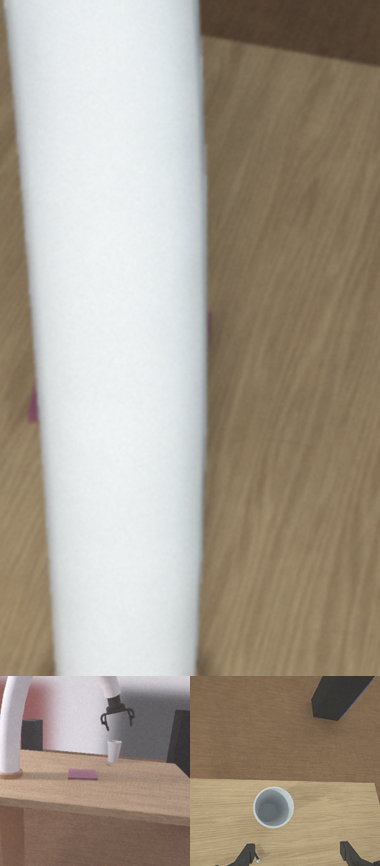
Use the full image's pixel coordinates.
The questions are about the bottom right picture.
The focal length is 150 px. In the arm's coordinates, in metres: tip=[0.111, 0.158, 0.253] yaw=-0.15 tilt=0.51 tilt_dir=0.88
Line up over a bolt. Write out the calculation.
Bolt: pixel (257, 858)
Going straight down, the gripper lands at: (274, 839)
Offset right in the picture: about -0.032 m
Offset up in the picture: about -0.033 m
Picture right, in the arm's axes = (cos(yaw), sin(yaw)) = (cos(-0.15), sin(-0.15)) = (0.989, -0.149)
Picture up, in the arm's axes = (-sin(yaw), cos(yaw)) = (0.149, 0.989)
Move = offset right * picture right + offset up * picture up = -0.032 * (0.989, -0.149) + (-0.033) * (0.149, 0.989) = (-0.037, -0.028) m
Goal = tip + move = (0.111, 0.158) + (-0.037, -0.028) = (0.074, 0.130) m
Length of the move = sqrt((-0.037)^2 + (-0.028)^2) = 0.046 m
Already lined up (within 0.02 m)? 0.046 >= 0.02, so no
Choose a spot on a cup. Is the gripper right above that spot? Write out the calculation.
Cup: pixel (273, 807)
Going straight down, the gripper lands at: (274, 839)
Offset right in the picture: about -0.005 m
Offset up in the picture: about 0.068 m
Picture right, in the arm's axes = (cos(yaw), sin(yaw)) = (cos(-0.15), sin(-0.15)) = (0.989, -0.149)
Picture up, in the arm's axes = (-sin(yaw), cos(yaw)) = (0.149, 0.989)
Move = offset right * picture right + offset up * picture up = -0.005 * (0.989, -0.149) + 0.068 * (0.149, 0.989) = (0.005, 0.068) m
Goal = tip + move = (0.111, 0.158) + (0.005, 0.068) = (0.116, 0.226) m
Length of the move = sqrt(0.005^2 + 0.068^2) = 0.068 m
Lined up (within 0.02 m)? 0.068 >= 0.02, so no
